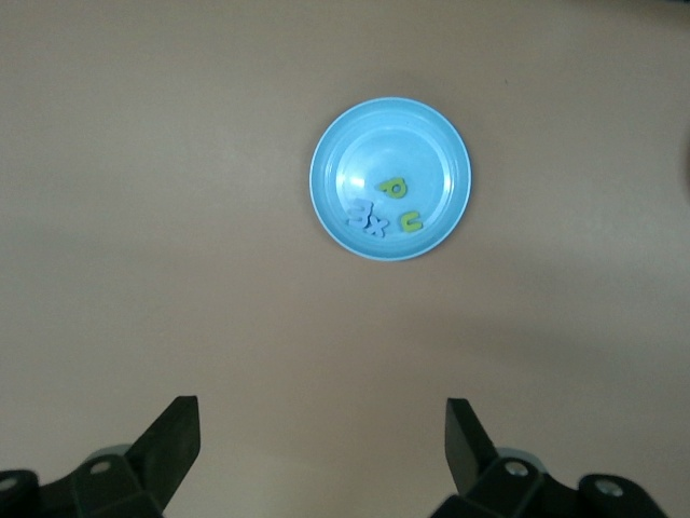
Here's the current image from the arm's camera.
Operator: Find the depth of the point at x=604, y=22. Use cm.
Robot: 49.2 cm
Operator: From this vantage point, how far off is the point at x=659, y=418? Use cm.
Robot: 54.7 cm
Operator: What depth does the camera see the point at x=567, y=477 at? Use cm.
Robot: 57.0 cm
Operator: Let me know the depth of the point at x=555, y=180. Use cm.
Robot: 52.1 cm
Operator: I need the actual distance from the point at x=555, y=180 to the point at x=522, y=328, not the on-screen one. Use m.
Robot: 0.194 m
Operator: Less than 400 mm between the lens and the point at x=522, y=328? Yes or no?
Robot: No
